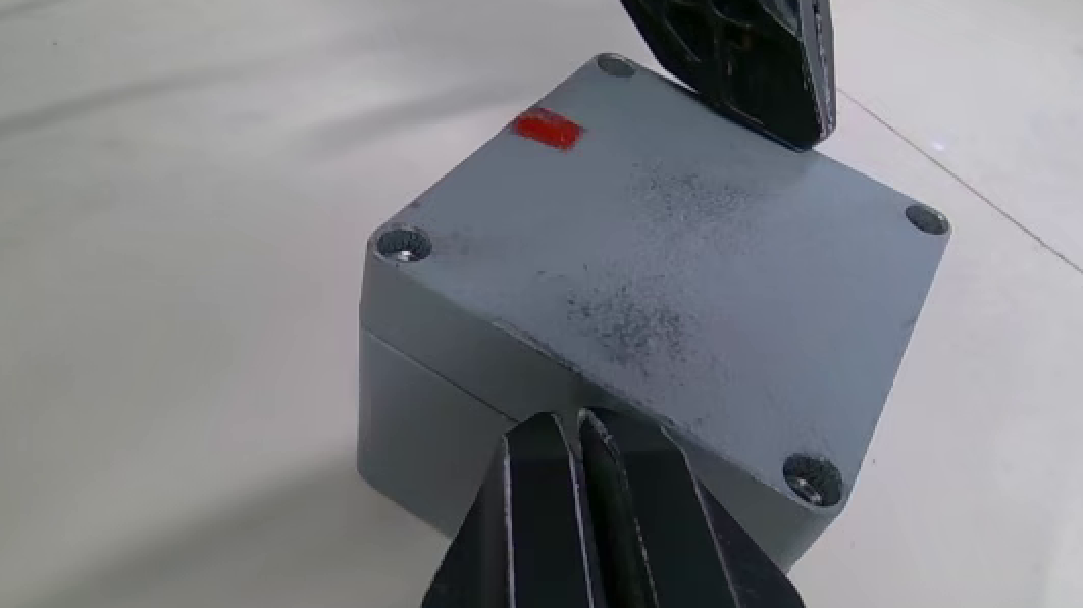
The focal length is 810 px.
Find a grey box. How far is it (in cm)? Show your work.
Pixel: (698, 276)
Endpoints: (375, 234), (874, 426)
Size in pixels = sqrt((874 - 375)**2 + (426 - 234)**2) = 535 px
Physical size ~ 7.0 cm
Depth = focal length * physical size / size in pixels = 810 * 7.0 / 535 = 10.6 cm
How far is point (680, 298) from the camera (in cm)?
11.2
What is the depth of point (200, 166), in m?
0.195
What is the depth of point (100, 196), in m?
0.183
